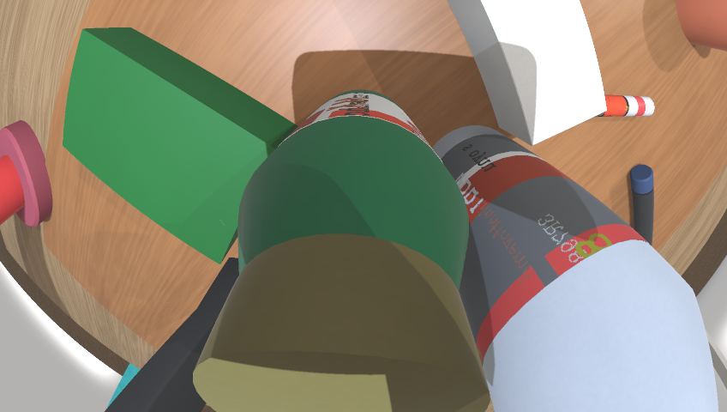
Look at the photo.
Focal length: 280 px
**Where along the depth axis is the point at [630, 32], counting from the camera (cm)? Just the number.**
7.6

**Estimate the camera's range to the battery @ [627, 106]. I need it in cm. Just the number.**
8.6

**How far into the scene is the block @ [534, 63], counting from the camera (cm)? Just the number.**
6.9

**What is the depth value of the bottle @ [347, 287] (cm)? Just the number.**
2.0

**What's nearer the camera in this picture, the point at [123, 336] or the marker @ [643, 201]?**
marker @ [643, 201]

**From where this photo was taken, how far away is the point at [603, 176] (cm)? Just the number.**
11.5

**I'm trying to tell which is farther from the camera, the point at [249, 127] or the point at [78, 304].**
point at [78, 304]

